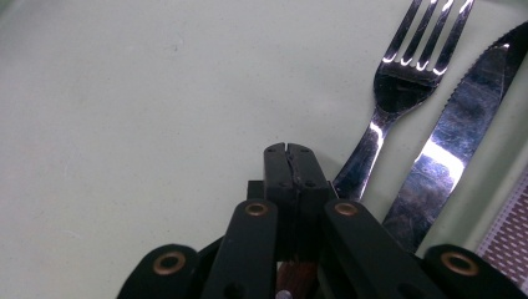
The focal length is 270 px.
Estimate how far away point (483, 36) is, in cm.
10.6
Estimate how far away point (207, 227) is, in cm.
11.8
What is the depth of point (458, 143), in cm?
9.3
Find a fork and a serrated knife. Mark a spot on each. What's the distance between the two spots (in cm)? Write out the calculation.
Fork: at (406, 80), depth ≈ 11.0 cm
Serrated knife: at (472, 107), depth ≈ 9.6 cm
Gap in the image plane ≈ 2.1 cm
Depth gap = 11.0 − 9.6 = 1.4 cm
Total distance = √(gap in the image plane² + depth gap²) = √(2.1² + 1.4²) = 2.5 cm
